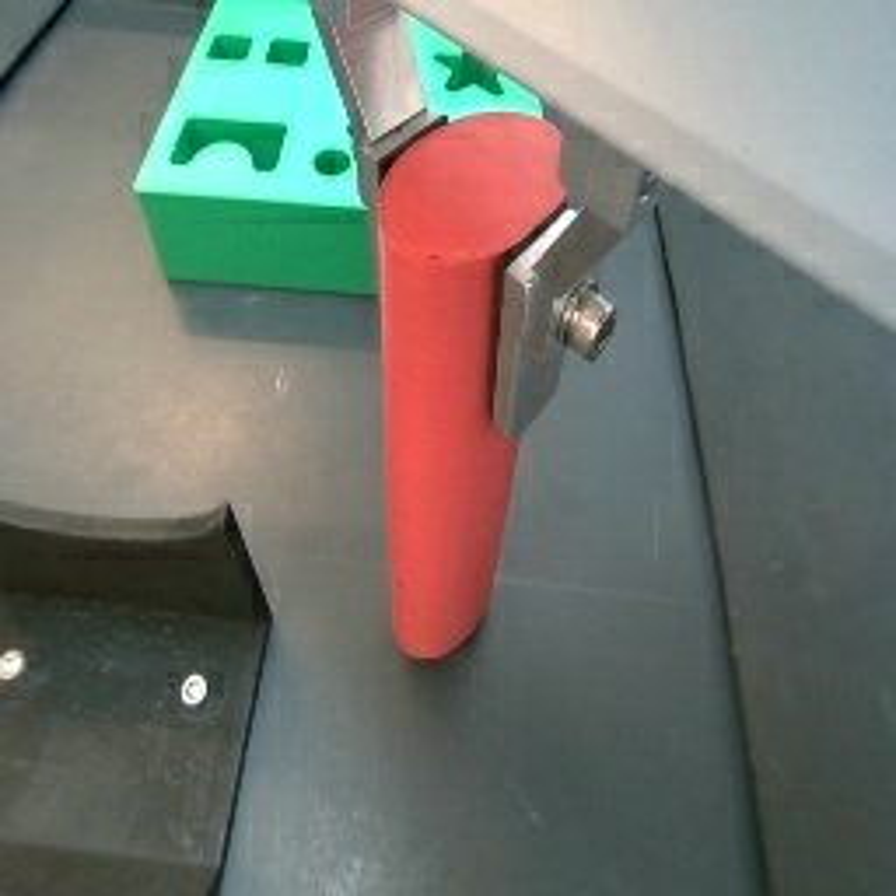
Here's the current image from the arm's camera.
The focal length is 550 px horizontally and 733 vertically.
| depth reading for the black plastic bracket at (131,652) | 230 millimeters |
